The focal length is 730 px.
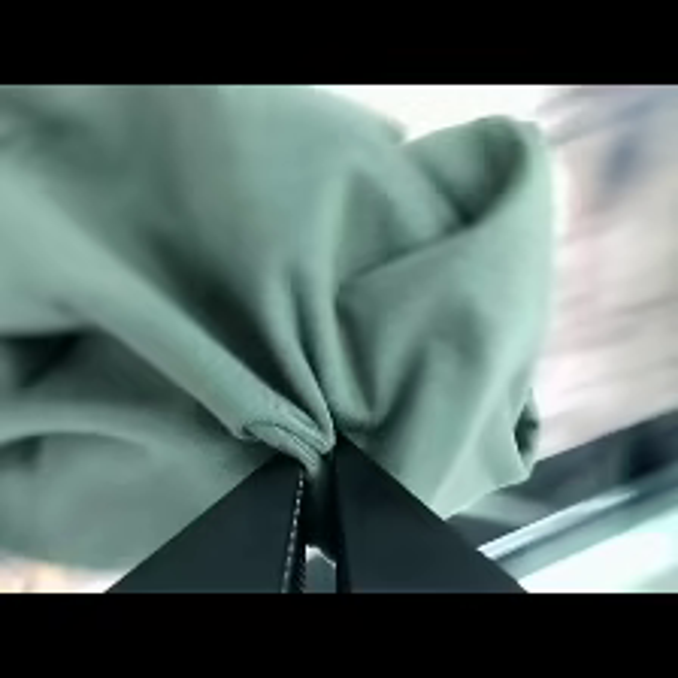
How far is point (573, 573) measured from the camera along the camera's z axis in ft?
1.715

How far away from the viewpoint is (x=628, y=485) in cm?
54.4

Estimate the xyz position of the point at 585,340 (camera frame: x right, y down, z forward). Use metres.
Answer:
(0.192, -0.007, 0.513)

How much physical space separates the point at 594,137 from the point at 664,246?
0.099 m

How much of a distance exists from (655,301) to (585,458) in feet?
0.409

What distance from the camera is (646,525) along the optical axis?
21.10 inches

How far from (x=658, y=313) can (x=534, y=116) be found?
176mm

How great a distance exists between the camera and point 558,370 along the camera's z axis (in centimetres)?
51.1

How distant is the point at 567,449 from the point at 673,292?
0.138m

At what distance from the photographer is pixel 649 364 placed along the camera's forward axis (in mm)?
533

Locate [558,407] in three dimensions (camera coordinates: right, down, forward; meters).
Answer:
(0.174, 0.041, 0.517)

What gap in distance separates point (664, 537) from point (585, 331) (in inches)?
6.73

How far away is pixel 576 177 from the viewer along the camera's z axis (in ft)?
1.589

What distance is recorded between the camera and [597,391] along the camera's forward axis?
52.4 cm

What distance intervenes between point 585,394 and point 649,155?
6.69 inches

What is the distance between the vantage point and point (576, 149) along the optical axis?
479 millimetres

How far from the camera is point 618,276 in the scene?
512 mm

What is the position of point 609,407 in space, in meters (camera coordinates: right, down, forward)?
(0.216, 0.042, 0.530)
